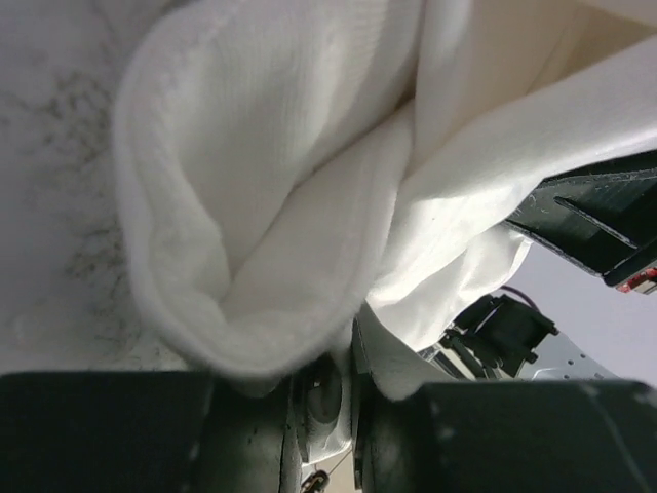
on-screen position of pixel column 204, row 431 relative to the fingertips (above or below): below
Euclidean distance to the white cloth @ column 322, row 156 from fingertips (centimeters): 8
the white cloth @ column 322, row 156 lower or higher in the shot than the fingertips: higher
